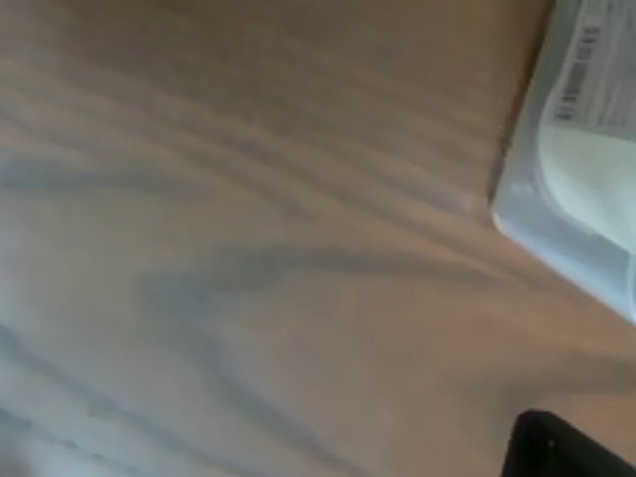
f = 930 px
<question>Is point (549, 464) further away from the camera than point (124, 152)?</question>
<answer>no</answer>
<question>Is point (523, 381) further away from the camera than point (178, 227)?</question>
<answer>yes</answer>
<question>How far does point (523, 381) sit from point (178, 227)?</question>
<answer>about 121 mm</answer>
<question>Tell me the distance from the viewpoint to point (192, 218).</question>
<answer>about 270 mm</answer>
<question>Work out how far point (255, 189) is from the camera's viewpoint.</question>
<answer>about 273 mm</answer>
